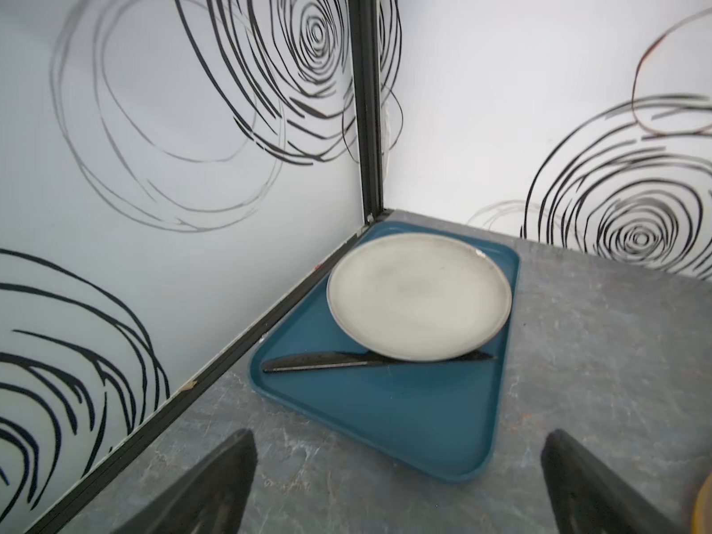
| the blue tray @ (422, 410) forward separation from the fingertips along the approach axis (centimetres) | 11.1 |
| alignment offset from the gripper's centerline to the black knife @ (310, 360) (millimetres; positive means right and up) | (-85, -110) |
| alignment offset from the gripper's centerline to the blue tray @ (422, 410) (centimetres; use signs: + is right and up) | (1.8, -12.3) |
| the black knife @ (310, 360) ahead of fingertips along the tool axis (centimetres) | 15.2 |
